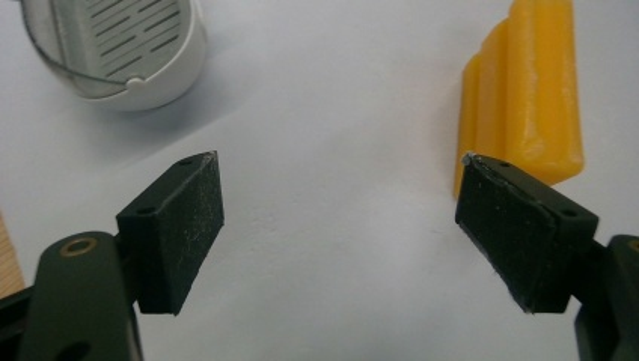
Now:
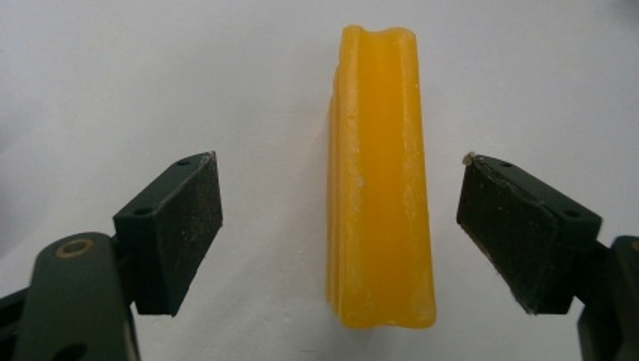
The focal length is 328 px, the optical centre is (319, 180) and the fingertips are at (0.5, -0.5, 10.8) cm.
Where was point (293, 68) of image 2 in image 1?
[440, 36]
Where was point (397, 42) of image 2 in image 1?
[559, 2]
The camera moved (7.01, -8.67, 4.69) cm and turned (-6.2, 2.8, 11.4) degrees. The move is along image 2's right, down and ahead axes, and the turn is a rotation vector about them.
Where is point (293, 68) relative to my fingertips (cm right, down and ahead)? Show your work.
Same point in image 1: (440, 36)
Lens distortion: small
Without the rotation = (440, 36) rotated by (6.2, -2.8, -11.4) degrees = (393, -27)
Parallax in x = 393 - 293 = 100 px
Pixels from centre = 393 - 319 = 74 px
Depth = (focal length × move right - pixels from centre × move ahead) / parallax = (328 × 7.01 - 74 × 4.69) / 100 = (2299.28 - 347.06) / 100 = 1952.22 / 100 = 19.5 cm
Right of the camera = (x - centre x) × depth / focal length = (293 - 319) × 19.5 / 328 = -1.5 cm
Down from the camera = (y - centre y) × depth / focal length = (68 - 180) × 19.5 / 328 = -6.7 cm
From the fingertips = (right, down, depth) - fingertips = (-1.5, -6.7, 19.5) - (0.5, -0.5, 10.8) = (-2.0, -6.2, 8.7) cm
Between the fingers? no
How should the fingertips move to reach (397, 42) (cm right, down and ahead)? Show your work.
Same point in image 1: (559, 2)
Lens distortion: small
Without the rotation = (559, 2) rotated by (6.2, -2.8, -11.4) degrees = (508, -86)
Parallax in y = -86 - 42 = -128 px
Pixels from centre = -86 - 180 = -266 px
Depth = (focal length × move down - pixels from centre × move ahead) / parallax = (328 × (-8.67) - (-266) × 4.69) / (-128) = (-2843.76 - (-1247.54)) / (-128) = -1596.22 / (-128) = 12.5 cm
Right of the camera = (x - centre x) × depth / focal length = (397 - 319) × 12.5 / 328 = 3.0 cm
Down from the camera = (y - centre y) × depth / focal length = (42 - 180) × 12.5 / 328 = -5.3 cm
From the fingertips = (right, down, depth) - fingertips = (3.0, -5.3, 12.5) - (0.5, -0.5, 10.8) = (2.5, -4.8, 1.7) cm
Between the fingers? no
